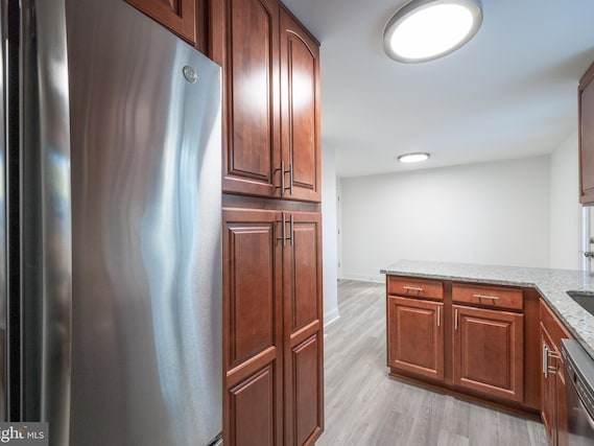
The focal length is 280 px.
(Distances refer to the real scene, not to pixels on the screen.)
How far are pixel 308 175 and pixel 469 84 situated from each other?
148cm

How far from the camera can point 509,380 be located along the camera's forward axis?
5.93 feet

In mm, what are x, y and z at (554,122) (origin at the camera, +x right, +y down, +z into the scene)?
(2637, -1024, 2685)

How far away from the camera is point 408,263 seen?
2626mm

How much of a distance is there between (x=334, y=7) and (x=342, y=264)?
5591 millimetres

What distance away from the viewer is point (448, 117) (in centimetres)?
253

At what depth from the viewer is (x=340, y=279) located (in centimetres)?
633

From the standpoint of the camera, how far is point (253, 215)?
3.40 ft

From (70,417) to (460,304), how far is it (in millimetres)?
2183

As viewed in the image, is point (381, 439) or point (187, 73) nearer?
point (187, 73)

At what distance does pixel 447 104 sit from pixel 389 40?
3.86 feet

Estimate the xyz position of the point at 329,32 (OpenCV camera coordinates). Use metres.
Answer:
(0.17, -0.99, 1.43)

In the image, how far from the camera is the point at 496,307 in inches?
72.1

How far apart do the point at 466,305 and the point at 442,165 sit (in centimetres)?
368

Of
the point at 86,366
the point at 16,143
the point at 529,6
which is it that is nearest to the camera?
the point at 16,143

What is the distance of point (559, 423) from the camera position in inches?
48.5

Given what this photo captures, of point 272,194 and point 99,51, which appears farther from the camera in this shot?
point 272,194

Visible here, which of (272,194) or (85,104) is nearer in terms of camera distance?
(85,104)

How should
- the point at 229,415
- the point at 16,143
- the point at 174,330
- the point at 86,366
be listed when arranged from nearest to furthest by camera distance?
the point at 16,143 → the point at 86,366 → the point at 174,330 → the point at 229,415

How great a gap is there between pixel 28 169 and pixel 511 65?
232cm

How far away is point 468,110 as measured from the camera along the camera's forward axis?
2.36 metres

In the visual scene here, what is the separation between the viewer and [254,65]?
1067mm

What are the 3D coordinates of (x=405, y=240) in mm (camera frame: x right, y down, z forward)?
(2247, 361, 5561)
